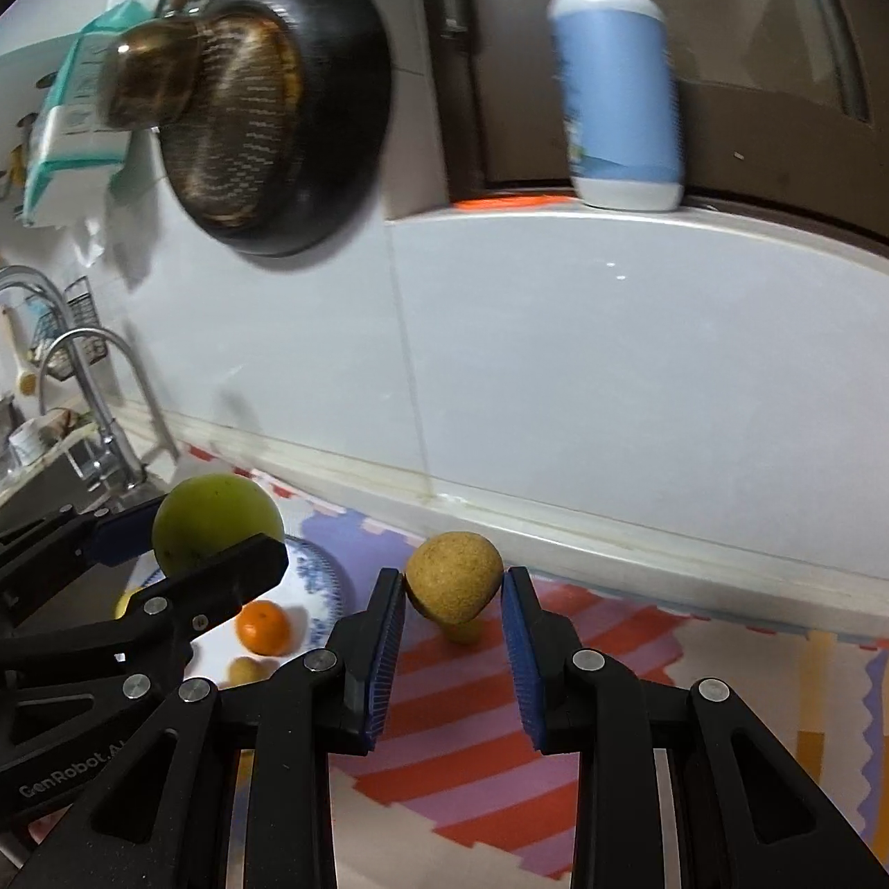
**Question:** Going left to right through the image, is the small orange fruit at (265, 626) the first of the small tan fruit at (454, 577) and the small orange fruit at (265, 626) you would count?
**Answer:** yes

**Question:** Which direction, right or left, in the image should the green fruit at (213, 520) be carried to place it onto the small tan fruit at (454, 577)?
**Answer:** right

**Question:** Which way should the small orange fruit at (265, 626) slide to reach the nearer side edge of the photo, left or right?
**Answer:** left

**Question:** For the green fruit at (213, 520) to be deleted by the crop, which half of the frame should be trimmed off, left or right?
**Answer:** left

